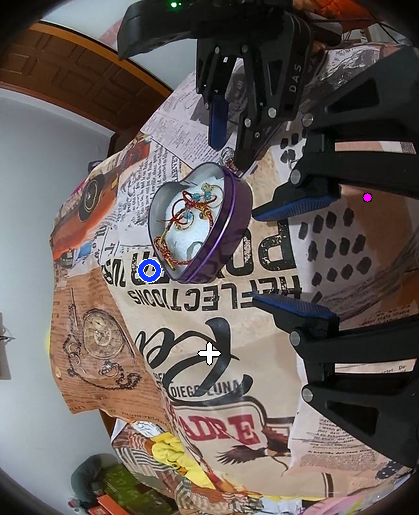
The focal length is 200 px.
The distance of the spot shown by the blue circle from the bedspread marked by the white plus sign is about eleven centimetres.
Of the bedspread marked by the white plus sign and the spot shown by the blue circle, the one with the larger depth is the spot shown by the blue circle.
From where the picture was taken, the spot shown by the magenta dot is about nine centimetres away.
